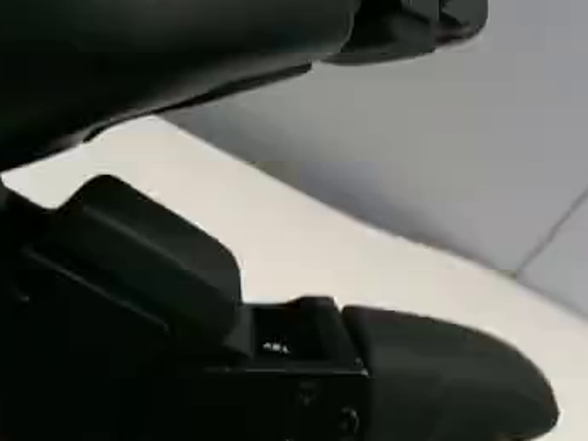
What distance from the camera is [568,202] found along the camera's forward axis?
1.513 ft

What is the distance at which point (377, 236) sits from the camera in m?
0.459

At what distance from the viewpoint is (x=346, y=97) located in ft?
1.489

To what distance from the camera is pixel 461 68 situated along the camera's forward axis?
430 mm

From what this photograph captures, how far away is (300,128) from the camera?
1.546ft

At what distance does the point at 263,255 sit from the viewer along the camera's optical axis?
1.251ft

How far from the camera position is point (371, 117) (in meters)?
0.458

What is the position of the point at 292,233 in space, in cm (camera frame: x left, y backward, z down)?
(0.0, -41.3, 0.8)

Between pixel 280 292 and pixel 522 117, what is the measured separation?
0.208 m

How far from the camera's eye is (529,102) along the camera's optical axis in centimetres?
43.1

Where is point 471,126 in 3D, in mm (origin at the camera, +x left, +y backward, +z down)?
(-122, -448, -65)

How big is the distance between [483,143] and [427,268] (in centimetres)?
9.5

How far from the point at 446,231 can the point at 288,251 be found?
0.152 m

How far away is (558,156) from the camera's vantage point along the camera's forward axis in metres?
0.445

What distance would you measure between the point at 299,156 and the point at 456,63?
12.9cm

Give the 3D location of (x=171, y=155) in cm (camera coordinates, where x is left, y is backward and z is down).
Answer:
(7.4, -42.2, -4.0)

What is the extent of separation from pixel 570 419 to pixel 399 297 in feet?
0.415
